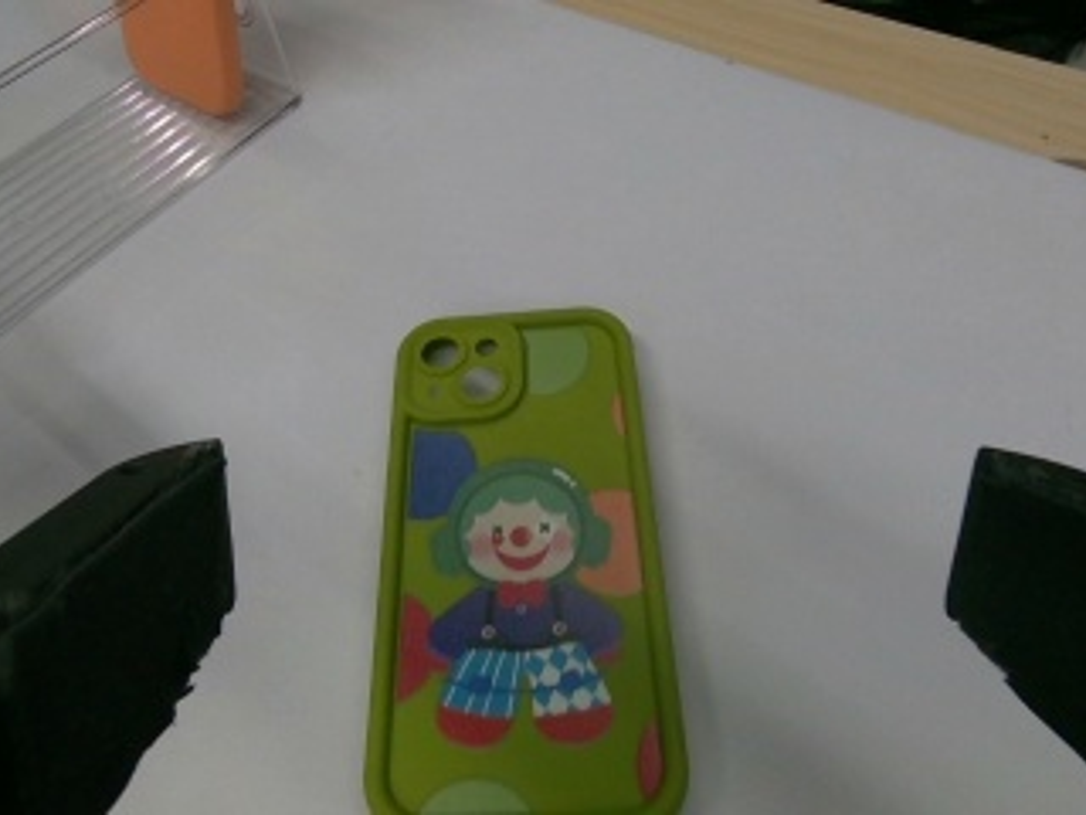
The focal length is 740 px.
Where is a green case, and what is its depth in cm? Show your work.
Pixel: (524, 674)
Edge pixels: (385, 562), (660, 562)
Apparent size = 660 - 385 = 275 px
True size ≈ 7.3 cm
Depth = focal length × true size / apparent size = 740 × 7.3 / 275 = 19.6 cm
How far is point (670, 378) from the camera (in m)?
0.234
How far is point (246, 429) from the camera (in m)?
0.244
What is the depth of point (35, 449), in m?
0.250
